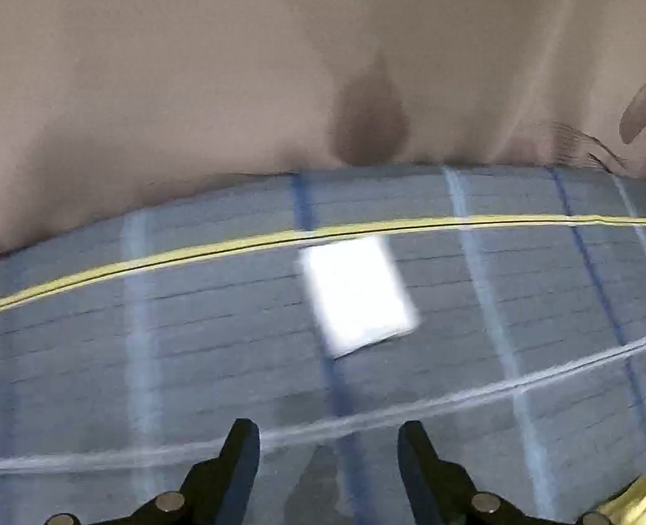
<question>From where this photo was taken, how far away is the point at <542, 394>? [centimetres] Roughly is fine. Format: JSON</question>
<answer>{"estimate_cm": 19}</answer>
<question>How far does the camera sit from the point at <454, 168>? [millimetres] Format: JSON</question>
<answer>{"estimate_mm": 257}</answer>
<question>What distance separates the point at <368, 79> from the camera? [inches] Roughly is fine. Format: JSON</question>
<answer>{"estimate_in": 8}</answer>
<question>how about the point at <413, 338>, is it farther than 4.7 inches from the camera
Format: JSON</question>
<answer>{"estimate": true}</answer>
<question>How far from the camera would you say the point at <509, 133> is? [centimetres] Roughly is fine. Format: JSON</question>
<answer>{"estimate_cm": 24}</answer>
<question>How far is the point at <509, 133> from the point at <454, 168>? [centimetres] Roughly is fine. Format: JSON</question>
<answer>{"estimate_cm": 5}</answer>
